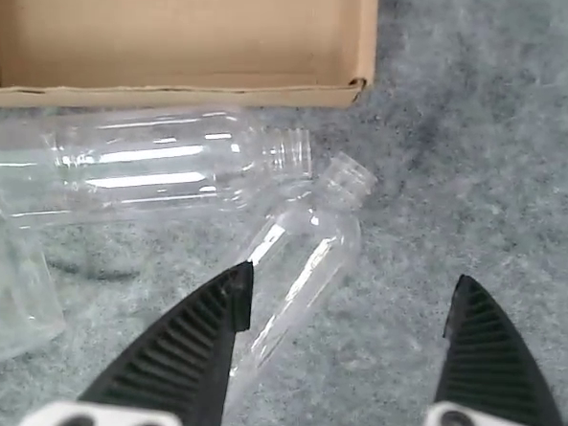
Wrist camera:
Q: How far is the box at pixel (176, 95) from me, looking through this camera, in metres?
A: 0.144
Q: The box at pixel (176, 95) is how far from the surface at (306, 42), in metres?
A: 0.060
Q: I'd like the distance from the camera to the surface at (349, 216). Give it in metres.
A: 0.181
